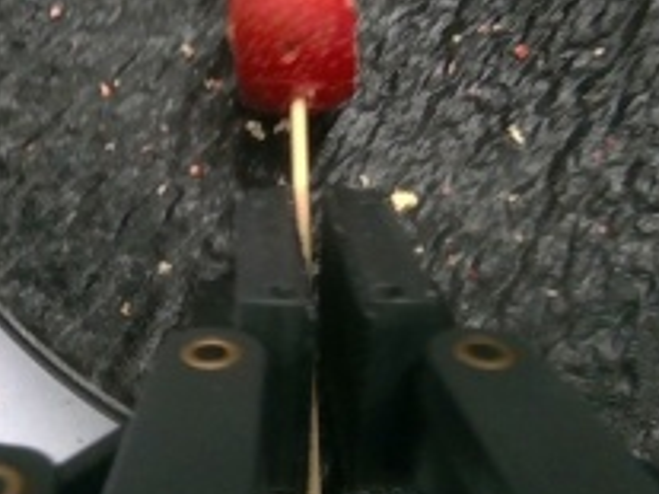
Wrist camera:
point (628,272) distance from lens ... 12.8 cm
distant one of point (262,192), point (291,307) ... point (262,192)
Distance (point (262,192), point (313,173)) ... 1.1 cm
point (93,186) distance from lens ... 11.1 cm
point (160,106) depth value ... 12.2 cm
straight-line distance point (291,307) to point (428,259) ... 5.2 cm
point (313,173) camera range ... 12.1 cm
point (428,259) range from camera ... 12.4 cm
